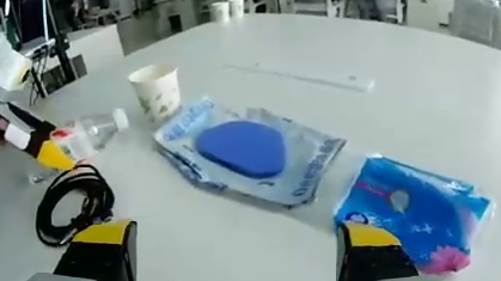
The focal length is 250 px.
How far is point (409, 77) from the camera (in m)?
0.392
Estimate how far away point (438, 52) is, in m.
0.487
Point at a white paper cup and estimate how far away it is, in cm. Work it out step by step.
Position in the image: (156, 95)
Endpoints: (139, 100), (177, 82)
Size in the image = √((177 - 139)² + (100 - 82)²) = 42 px
Real size ≈ 5.8 cm
Depth = focal length × real size / size in the image = 250 × 5.8 / 42 = 34.5 cm
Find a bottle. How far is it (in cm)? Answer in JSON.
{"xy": [84, 136], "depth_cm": 29.2}
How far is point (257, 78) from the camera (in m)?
0.461
